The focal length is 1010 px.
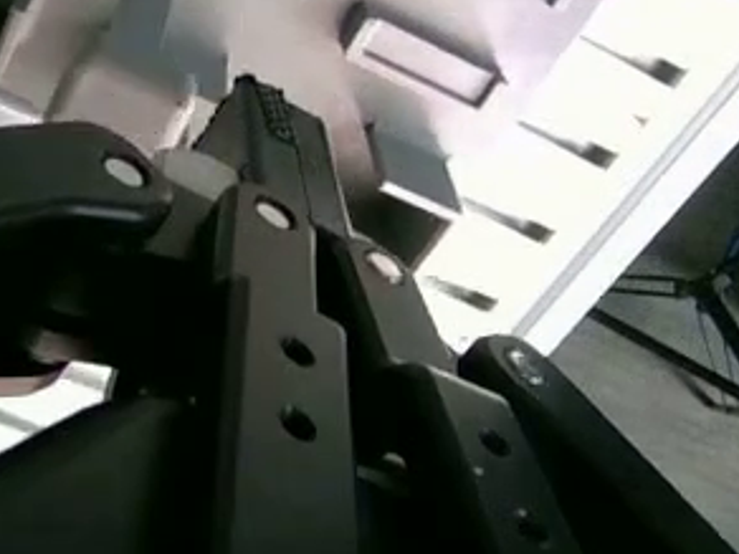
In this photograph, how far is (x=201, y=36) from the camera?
0.350 metres

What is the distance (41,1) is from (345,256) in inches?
9.28

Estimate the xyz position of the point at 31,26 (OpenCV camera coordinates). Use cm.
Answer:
(-12.0, -8.9, 34.0)

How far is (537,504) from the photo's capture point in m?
0.096

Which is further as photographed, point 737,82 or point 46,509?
point 737,82

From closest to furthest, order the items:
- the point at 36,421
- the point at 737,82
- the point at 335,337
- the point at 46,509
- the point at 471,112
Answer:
the point at 46,509, the point at 335,337, the point at 471,112, the point at 737,82, the point at 36,421

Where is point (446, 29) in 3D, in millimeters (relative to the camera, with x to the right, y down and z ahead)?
(26, -88, 360)

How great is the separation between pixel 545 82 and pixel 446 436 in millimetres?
299

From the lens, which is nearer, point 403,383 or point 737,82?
point 403,383

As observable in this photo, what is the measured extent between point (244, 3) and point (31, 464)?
290mm

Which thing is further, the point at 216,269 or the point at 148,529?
the point at 216,269

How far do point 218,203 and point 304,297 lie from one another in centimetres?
2.2

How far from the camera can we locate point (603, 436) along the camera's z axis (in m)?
0.121

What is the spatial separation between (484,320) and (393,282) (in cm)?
32.2

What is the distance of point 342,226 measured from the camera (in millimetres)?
142

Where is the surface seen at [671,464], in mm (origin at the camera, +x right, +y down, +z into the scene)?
(467, 293, 1714)

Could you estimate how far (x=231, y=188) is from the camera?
126 millimetres

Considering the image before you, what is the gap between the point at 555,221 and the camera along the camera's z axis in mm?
424

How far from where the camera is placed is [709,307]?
137.5cm

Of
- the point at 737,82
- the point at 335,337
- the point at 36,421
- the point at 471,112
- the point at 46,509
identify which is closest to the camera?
the point at 46,509

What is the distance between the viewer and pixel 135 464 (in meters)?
0.084

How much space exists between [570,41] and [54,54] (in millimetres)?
185

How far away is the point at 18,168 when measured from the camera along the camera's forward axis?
10.3cm
